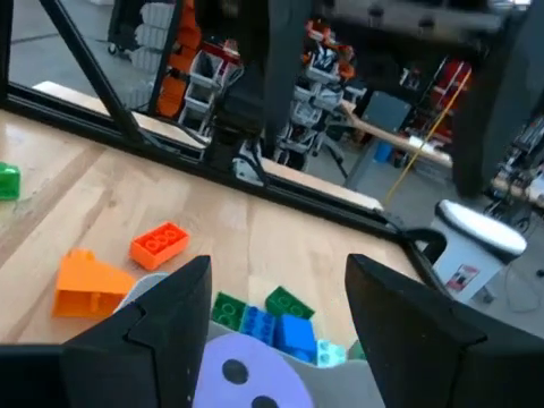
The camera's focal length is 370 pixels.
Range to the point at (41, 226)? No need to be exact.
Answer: 36 cm
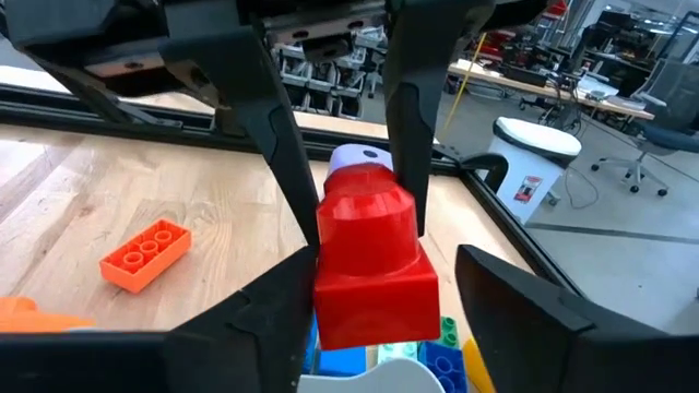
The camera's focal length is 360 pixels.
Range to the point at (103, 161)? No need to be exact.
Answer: 40 cm
